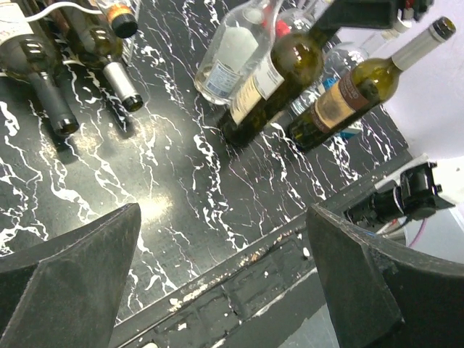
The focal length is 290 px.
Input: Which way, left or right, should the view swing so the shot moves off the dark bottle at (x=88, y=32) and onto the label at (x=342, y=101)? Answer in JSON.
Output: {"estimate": "right"}
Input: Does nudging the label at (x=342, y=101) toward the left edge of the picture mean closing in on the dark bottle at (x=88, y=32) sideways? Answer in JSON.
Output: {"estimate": "yes"}
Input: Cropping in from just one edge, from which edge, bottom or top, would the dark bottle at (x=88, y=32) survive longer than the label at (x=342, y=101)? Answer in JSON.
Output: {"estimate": "bottom"}
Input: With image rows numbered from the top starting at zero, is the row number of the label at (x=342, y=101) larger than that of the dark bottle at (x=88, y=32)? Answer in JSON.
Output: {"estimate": "yes"}
